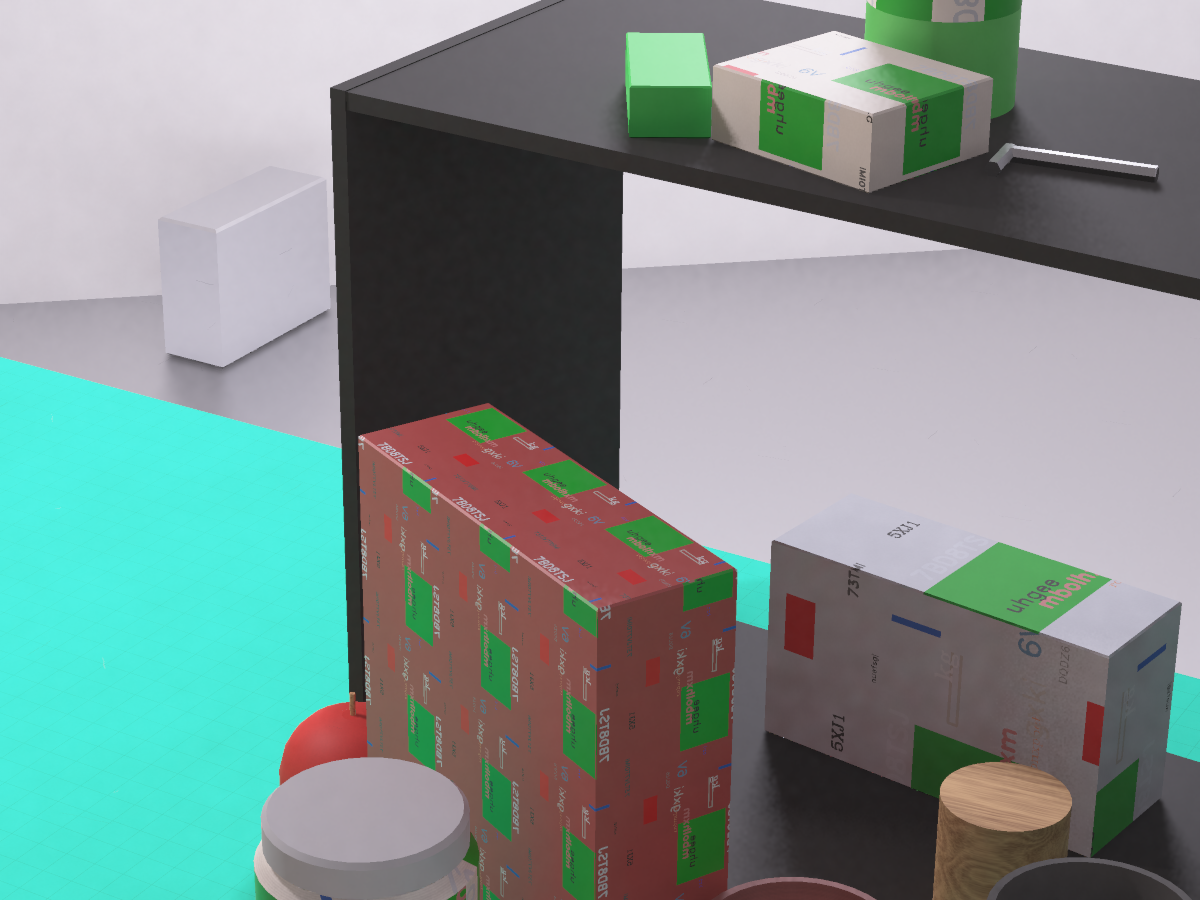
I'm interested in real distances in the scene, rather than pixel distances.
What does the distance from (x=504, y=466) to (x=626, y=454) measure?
8.599 ft

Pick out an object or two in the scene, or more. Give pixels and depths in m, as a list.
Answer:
- box (968, 661): 1.213 m
- jar (367, 835): 0.997 m

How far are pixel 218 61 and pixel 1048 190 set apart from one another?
3.111m

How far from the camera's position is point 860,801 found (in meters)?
1.247

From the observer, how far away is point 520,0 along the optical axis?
408.4cm

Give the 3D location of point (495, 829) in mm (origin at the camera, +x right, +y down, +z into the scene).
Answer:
(-39, 141, 1075)

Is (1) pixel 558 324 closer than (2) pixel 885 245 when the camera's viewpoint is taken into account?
Yes

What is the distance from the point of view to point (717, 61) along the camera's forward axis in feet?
3.879

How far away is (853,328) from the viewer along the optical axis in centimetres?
408.1

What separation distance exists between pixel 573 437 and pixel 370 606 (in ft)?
0.839

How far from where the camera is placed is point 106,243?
412.6 cm

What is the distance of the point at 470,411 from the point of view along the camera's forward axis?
3.669ft

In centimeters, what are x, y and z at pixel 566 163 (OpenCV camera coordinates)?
(-1.5, -12.8, 129.5)

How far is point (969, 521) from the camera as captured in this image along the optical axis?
3.527 metres

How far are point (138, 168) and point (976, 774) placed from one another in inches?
121.46

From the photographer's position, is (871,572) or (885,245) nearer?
(871,572)

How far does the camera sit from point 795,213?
169.14 inches

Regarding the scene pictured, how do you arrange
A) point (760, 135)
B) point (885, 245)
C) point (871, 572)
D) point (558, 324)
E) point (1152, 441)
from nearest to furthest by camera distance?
point (760, 135) → point (871, 572) → point (558, 324) → point (1152, 441) → point (885, 245)
